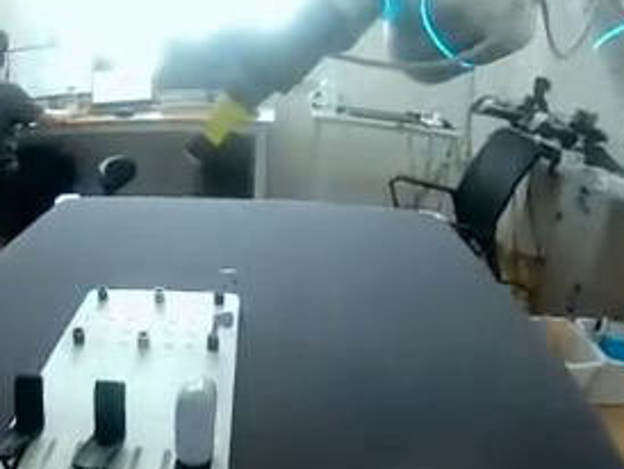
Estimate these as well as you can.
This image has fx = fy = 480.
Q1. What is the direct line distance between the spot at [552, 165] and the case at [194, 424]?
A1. Going straight from the spot at [552, 165] to the case at [194, 424] covers 2094 mm.

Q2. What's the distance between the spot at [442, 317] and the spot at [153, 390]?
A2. The vector from the spot at [442, 317] to the spot at [153, 390] has a length of 315 mm.

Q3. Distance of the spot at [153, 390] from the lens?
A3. In camera coordinates, the spot at [153, 390] has a depth of 328 mm.

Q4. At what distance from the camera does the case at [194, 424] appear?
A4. The scene depth at the case at [194, 424] is 242 mm.

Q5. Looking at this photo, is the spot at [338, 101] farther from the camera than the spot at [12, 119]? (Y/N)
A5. Y.

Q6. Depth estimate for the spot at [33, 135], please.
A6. The picture puts the spot at [33, 135] at a depth of 1957 mm.

